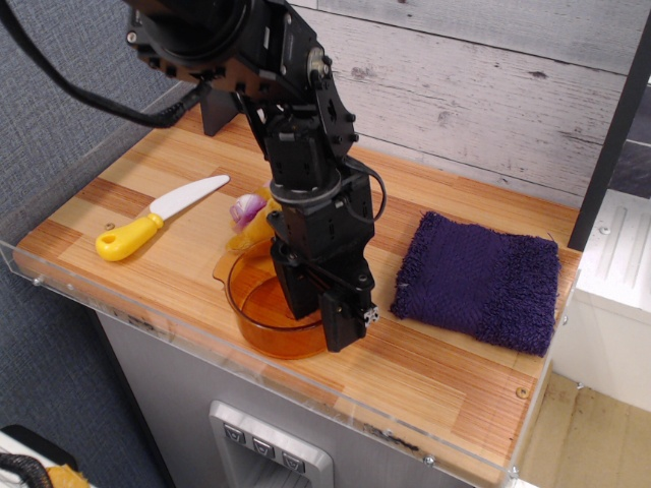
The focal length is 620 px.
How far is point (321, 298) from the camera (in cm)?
35.7
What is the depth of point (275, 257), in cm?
39.2
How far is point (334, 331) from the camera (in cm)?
36.6
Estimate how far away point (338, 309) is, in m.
0.353
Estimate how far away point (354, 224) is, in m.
0.360
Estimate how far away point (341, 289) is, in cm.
35.1
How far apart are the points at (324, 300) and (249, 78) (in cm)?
14.1
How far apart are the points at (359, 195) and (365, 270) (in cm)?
4.4
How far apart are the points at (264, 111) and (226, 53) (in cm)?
10.8
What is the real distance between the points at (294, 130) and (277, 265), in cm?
10.8
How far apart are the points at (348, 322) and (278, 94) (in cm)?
15.5
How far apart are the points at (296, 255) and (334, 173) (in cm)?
5.4
